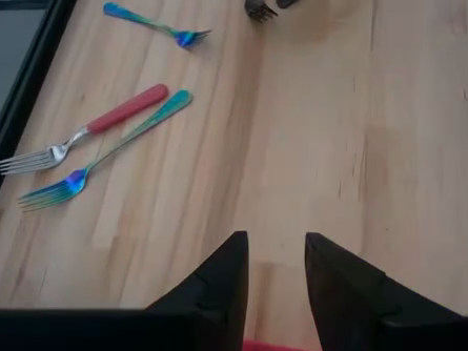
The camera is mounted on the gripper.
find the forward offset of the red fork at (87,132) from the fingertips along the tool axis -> roughly 27.4 centimetres
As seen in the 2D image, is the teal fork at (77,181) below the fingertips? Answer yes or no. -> no
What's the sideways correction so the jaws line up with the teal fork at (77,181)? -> 19.6 centimetres left
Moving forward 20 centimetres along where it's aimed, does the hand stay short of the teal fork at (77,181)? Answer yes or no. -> yes
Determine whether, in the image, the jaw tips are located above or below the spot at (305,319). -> above
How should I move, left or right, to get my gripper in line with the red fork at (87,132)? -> left
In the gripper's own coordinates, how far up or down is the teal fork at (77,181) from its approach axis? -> 5.5 centimetres down
